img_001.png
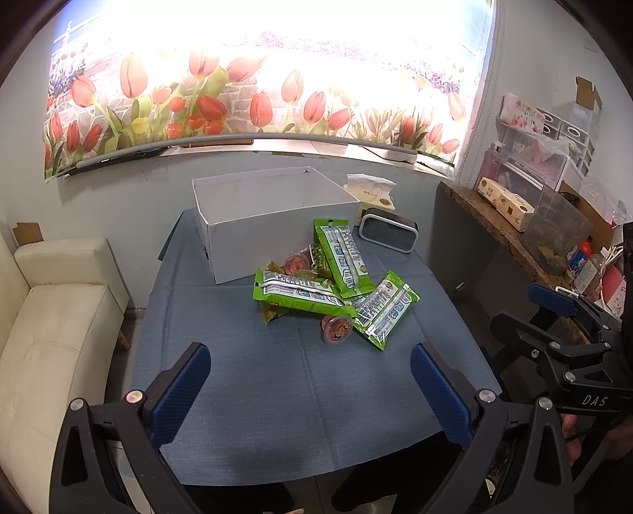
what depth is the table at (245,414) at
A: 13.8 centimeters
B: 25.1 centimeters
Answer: B
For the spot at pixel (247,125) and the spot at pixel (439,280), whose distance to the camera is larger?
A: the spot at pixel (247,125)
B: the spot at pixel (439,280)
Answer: B
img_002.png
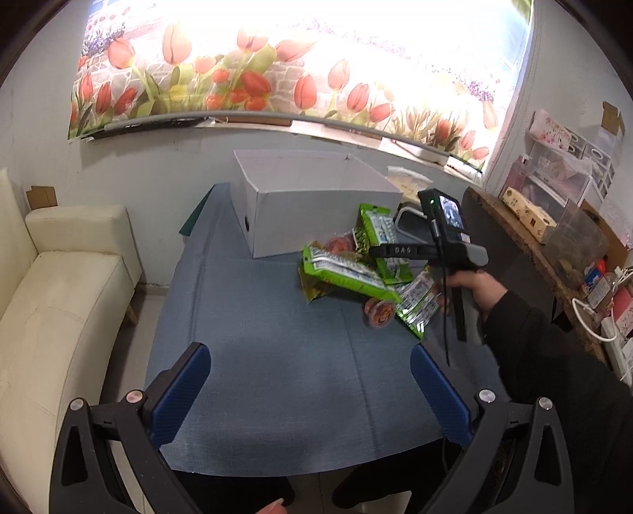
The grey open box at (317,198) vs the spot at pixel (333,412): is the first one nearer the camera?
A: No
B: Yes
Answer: A
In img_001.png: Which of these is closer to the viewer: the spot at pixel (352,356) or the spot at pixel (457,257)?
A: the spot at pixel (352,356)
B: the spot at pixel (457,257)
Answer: A
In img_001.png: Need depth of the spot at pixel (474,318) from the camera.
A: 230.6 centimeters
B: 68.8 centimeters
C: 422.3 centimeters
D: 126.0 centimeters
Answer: D
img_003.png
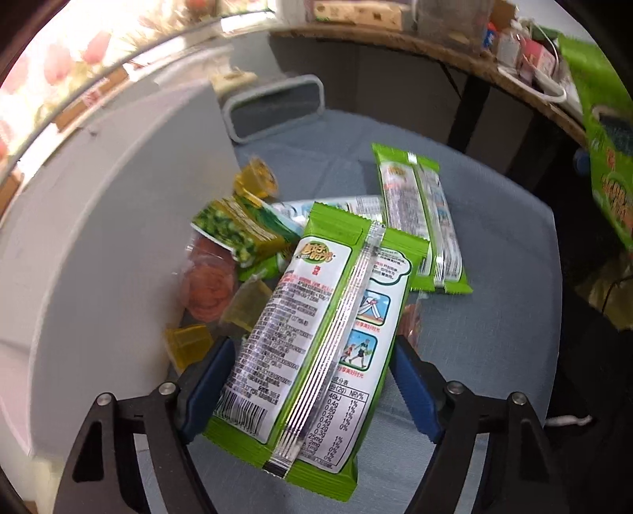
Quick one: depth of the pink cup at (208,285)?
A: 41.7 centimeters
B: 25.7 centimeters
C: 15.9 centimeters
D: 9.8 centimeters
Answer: C
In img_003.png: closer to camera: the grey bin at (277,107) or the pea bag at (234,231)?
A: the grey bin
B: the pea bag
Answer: B
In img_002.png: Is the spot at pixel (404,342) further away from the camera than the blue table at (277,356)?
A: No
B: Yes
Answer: B
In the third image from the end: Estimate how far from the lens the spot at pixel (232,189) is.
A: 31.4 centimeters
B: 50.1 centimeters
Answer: B
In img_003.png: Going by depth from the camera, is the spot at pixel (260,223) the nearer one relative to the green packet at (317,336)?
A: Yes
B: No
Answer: B
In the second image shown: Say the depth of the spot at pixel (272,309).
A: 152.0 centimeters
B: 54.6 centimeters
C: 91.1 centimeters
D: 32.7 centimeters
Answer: D
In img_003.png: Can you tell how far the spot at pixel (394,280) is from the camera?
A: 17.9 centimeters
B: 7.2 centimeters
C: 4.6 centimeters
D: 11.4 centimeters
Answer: D
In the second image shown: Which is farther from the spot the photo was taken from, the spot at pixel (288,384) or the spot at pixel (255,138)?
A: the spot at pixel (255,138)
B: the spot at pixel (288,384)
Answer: A
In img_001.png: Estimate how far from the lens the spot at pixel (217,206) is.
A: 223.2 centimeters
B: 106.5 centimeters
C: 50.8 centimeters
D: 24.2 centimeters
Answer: C
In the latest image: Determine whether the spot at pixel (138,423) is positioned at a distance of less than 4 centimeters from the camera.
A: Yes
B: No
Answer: B
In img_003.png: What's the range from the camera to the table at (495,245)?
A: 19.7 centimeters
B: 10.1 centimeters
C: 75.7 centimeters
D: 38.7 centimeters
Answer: A
